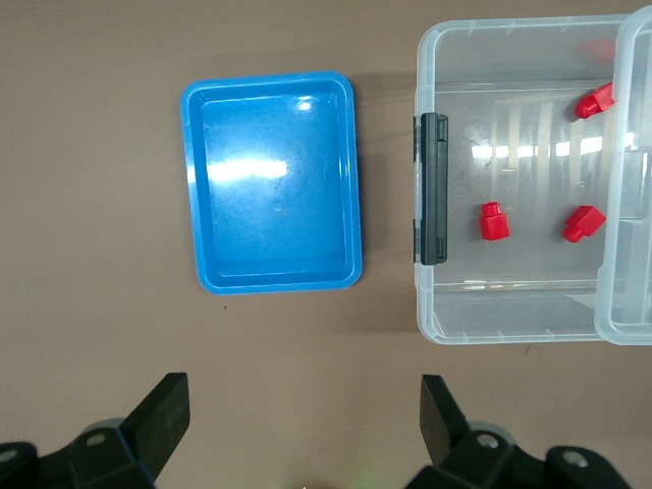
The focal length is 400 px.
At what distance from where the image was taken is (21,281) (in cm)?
66.2

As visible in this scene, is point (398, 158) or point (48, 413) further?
point (48, 413)

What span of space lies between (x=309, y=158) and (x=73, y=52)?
401 millimetres

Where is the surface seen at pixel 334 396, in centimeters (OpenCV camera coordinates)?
(0.9, 25.6, 68.3)

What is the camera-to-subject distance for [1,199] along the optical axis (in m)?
0.64

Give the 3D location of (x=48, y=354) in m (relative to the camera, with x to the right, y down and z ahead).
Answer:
(-0.488, 0.183, 0.679)

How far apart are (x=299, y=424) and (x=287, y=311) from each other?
20.6 centimetres

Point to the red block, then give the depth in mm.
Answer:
(494, 221), 603 mm

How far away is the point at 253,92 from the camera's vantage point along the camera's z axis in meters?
0.60

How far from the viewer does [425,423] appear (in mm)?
143

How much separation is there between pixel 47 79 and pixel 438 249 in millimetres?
649

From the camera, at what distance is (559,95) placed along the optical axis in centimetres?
60.1

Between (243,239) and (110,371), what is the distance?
1.095 feet

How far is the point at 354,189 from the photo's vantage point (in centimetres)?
61.1

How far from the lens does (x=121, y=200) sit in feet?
2.10

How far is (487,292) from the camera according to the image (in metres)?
0.65

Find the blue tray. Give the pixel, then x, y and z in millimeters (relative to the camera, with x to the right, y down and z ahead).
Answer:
(194, 183), at (-211, -102, 616)

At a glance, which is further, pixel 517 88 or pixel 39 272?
pixel 39 272
